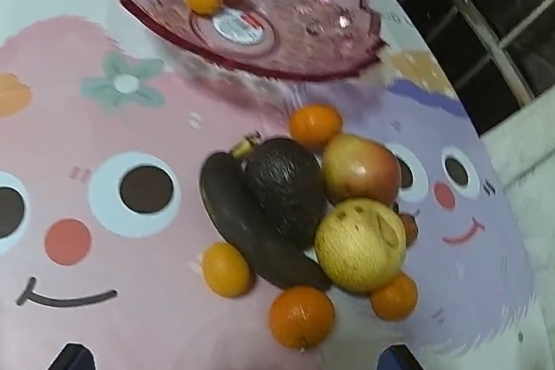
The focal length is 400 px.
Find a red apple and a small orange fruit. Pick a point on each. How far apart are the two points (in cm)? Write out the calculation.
Red apple: pixel (360, 166), depth ≈ 28.4 cm
Small orange fruit: pixel (303, 314), depth ≈ 25.1 cm
Difference in the image plane ≈ 11.6 cm
Depth difference = 28.4 − 25.1 = 3.3 cm
Total distance = √(difference in the image plane² + depth difference²) = √(11.6² + 3.3²) = 12.1 cm
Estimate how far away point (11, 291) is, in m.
0.239
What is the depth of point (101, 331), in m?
0.249
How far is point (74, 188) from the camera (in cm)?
27.5
